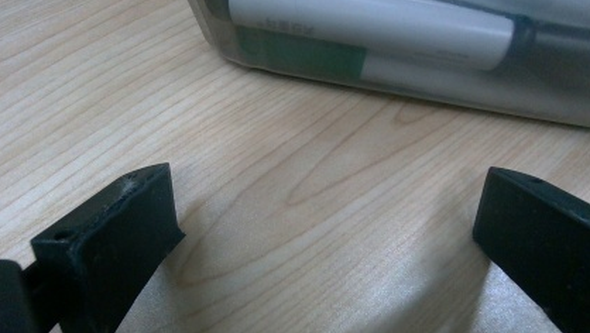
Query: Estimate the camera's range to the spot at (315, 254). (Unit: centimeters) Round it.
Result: The spot at (315, 254) sits about 10 cm away.
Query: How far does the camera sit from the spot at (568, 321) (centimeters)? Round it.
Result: Somewhere near 6 cm.
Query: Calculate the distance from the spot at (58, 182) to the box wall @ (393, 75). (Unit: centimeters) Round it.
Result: Close to 12 cm.
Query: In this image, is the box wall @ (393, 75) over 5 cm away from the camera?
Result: yes
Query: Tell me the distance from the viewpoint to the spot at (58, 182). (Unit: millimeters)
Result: It's 105 mm away.
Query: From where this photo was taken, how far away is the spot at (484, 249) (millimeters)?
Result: Approximately 92 mm.
